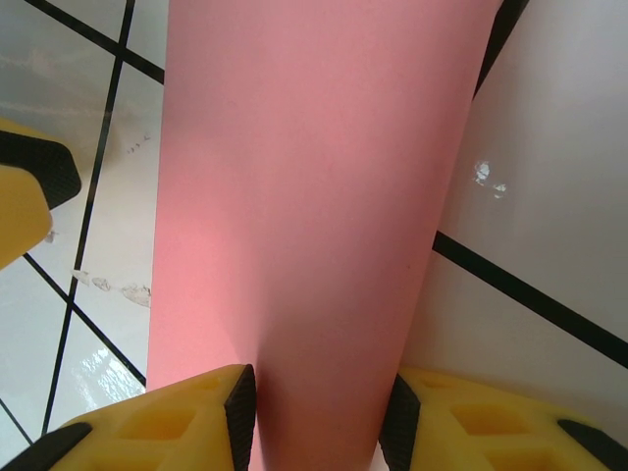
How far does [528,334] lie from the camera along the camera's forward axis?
0.245 feet

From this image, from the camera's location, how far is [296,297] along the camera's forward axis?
0.09 metres

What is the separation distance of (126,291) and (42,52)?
9.2 cm

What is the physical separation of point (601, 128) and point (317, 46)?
5.2cm

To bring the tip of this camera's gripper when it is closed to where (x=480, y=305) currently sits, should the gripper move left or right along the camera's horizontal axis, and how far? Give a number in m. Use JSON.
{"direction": "right", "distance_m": 0.032}

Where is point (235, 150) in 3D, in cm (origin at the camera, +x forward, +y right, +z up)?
(9.4, -1.9, 2.2)

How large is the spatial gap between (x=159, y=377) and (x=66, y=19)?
0.13 metres

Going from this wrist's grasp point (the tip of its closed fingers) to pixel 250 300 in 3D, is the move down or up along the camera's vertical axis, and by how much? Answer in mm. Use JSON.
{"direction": "up", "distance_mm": 19}

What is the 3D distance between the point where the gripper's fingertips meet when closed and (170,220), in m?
0.07

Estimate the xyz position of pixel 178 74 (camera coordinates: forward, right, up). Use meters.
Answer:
(0.106, -0.037, 0.046)

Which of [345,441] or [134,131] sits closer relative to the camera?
[345,441]

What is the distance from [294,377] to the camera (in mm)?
88

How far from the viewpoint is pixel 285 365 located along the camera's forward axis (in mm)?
90

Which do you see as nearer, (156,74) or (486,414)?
(486,414)

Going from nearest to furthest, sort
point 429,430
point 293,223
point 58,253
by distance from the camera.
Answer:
1. point 429,430
2. point 293,223
3. point 58,253

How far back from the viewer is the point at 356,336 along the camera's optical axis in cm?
8.0

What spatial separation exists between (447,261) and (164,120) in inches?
3.49

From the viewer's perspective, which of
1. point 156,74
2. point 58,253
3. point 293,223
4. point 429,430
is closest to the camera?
point 429,430

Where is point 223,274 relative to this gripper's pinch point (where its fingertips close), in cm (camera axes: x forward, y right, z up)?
(1.0, -2.6, 2.5)

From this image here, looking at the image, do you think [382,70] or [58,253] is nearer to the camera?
[382,70]

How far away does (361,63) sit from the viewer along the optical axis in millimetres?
71

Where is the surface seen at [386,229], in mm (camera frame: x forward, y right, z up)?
(74, 14, 2)

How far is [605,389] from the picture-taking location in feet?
0.23

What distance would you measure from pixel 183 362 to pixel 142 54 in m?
0.10

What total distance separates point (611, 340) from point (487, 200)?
0.107ft

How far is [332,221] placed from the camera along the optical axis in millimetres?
78

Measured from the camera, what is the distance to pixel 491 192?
0.242 ft
